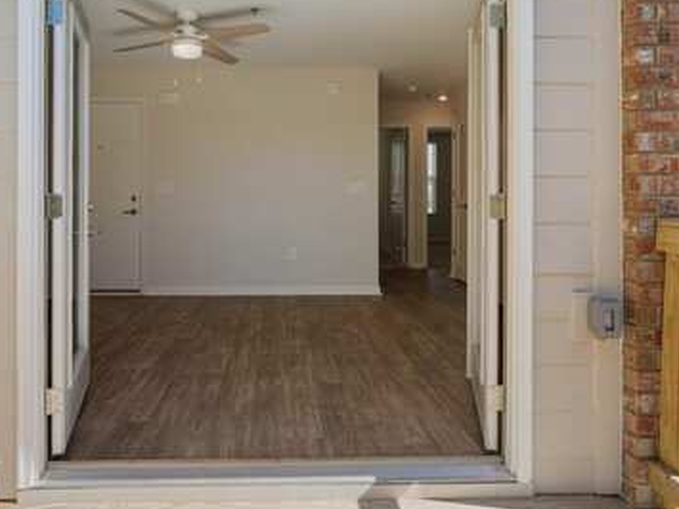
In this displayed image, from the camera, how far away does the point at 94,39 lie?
601 centimetres

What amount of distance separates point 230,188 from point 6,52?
5234 millimetres

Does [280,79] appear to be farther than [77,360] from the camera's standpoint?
Yes

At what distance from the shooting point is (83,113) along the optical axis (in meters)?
3.25

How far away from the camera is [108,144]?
7.51 m

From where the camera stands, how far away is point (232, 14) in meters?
5.36

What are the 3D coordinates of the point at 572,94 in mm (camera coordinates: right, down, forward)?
(876, -606, 2695)

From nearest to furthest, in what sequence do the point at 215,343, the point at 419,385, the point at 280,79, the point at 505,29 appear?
the point at 505,29
the point at 419,385
the point at 215,343
the point at 280,79

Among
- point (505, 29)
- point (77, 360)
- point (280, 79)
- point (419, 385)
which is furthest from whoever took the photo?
point (280, 79)

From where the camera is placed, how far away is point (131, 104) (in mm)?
7483

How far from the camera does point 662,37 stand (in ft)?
8.46

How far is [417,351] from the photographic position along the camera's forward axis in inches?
197

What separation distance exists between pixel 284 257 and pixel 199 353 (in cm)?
303

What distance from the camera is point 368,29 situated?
6.07 m

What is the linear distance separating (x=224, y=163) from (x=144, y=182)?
91 cm

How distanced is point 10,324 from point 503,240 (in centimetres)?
190

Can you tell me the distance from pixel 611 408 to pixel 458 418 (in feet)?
2.78

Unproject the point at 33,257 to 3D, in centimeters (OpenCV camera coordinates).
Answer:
(-113, 1, 254)

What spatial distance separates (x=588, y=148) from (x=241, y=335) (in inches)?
134

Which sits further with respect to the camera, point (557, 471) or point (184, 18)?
point (184, 18)

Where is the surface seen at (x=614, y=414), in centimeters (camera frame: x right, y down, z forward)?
(103, 59, 279)

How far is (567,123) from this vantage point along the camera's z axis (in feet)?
8.86
